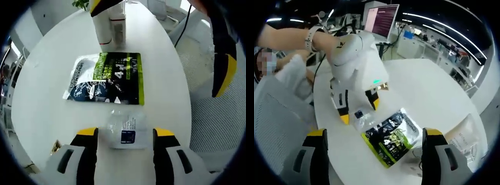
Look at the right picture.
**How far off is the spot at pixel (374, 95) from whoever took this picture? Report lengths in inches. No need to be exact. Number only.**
8

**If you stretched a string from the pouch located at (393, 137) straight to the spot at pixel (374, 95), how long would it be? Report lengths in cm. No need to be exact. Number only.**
13

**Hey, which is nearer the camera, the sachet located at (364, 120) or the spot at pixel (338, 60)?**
spot at pixel (338, 60)

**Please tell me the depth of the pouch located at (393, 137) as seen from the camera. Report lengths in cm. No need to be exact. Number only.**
20

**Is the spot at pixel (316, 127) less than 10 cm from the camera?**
nope

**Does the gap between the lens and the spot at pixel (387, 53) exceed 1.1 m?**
yep

